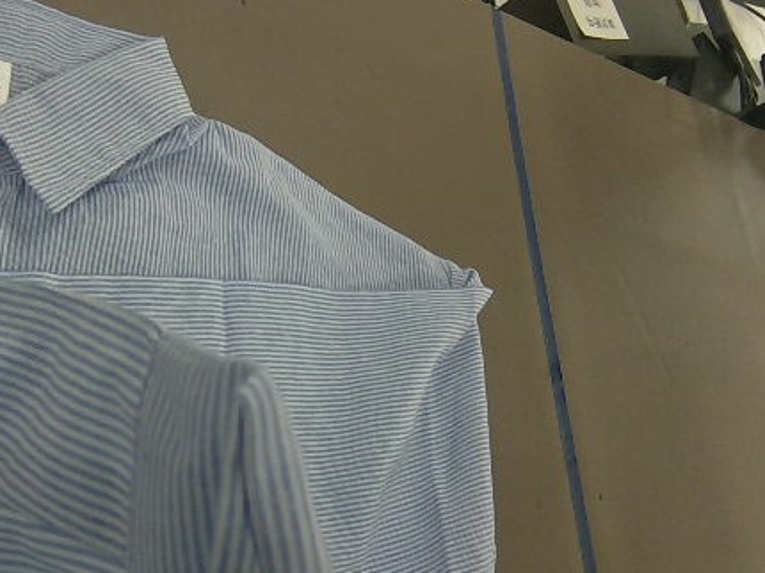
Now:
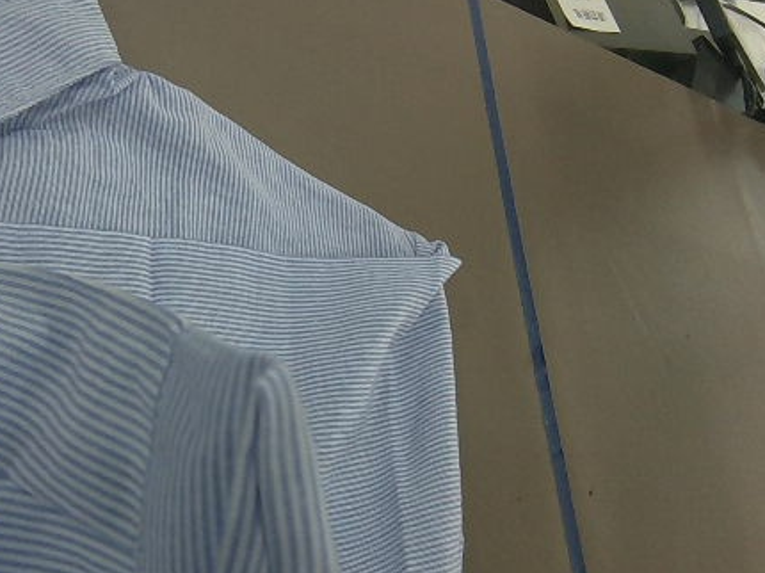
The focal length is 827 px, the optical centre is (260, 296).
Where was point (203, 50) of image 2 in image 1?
[261, 93]
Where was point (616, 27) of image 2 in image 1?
[624, 34]
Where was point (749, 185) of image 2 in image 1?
[745, 193]
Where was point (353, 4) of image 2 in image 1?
[391, 36]
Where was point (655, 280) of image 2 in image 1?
[659, 292]
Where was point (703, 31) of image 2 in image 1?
[703, 26]
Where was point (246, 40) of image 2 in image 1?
[298, 79]
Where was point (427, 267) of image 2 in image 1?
[463, 299]
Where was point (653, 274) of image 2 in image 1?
[658, 287]
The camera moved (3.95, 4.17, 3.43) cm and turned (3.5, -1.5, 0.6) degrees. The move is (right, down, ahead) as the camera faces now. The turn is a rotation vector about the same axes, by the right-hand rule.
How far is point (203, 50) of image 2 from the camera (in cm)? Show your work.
Same point in image 1: (261, 93)
Lens distortion: small
With the camera's turn undone = (261, 93) rotated by (-3.5, 1.5, -0.6) degrees = (281, 146)
Shift in y = 146 - 50 = 96 px
Pixels from centre = 146 - 296 = -150 px
Depth = (focal length · move down - pixels from centre · move ahead) / shift = (827 · 4.17 - (-150) · 3.43) / 96 = (3448.59 - (-514.5)) / 96 = 3963.09 / 96 = 41.3 cm
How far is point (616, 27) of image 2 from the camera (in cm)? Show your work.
Same point in image 1: (624, 34)
Lens distortion: small
With the camera's turn undone = (624, 34) rotated by (-3.5, 1.5, -0.6) degrees = (641, 82)
Shift in y = 82 - 27 = 55 px
Pixels from centre = 82 - 296 = -214 px
Depth = (focal length · move down - pixels from centre · move ahead) / shift = (827 · 4.17 - (-214) · 3.43) / 55 = (3448.59 - (-734.02)) / 55 = 4182.61 / 55 = 76.0 cm
